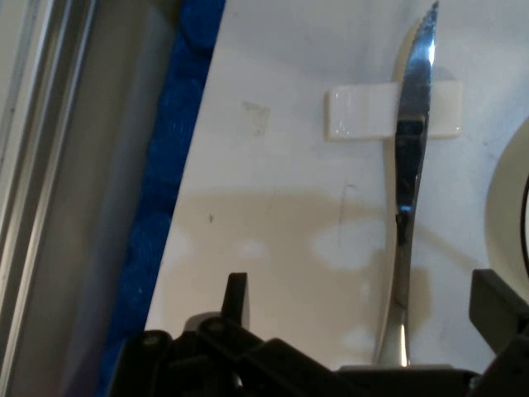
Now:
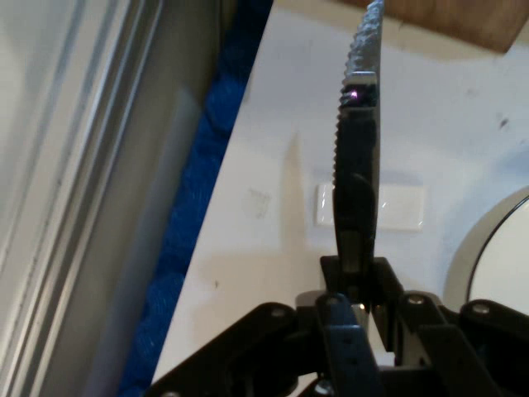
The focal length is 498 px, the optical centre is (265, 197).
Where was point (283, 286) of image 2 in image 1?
[292, 216]
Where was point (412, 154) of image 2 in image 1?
[444, 44]
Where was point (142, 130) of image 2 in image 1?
[107, 46]
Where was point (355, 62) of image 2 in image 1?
out of view
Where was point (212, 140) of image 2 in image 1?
[190, 60]
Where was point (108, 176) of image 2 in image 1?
[71, 100]
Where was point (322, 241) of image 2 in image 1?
[336, 159]
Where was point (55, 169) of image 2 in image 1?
[4, 92]
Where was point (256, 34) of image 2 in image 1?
out of view
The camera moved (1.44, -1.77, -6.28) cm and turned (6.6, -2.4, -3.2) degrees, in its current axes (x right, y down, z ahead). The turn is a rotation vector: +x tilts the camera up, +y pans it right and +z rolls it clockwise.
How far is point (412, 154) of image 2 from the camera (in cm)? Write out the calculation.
Same point in image 1: (444, 44)
Lens distortion: small
Without the rotation = (444, 44) rotated by (-6.6, 2.4, 3.2) degrees = (469, 114)
Parallax in x = 469 − 412 = 57 px
Pixels from centre = 469 − 265 = 204 px
Depth = (focal length × move right − pixels from centre × move ahead) / parallax = (498 × 1.44 − 204 × (-6.28)) / 57 = (717.12 − (-1281.12)) / 57 = 1998.24 / 57 = 35.1 cm
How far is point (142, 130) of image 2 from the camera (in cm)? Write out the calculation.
Same point in image 1: (107, 46)
Lens distortion: small
Without the rotation = (107, 46) rotated by (-6.6, 2.4, 3.2) degrees = (140, 101)
Parallax in y = 101 − 130 = -29 px
Pixels from centre = 101 − 197 = -96 px
Depth = (focal length × move down − pixels from centre × move ahead) / parallax = (498 × (-1.77) − (-96) × (-6.28)) / (-29) = (-881.46 − 602.88) / (-29) = -1484.34 / (-29) = 51.2 cm
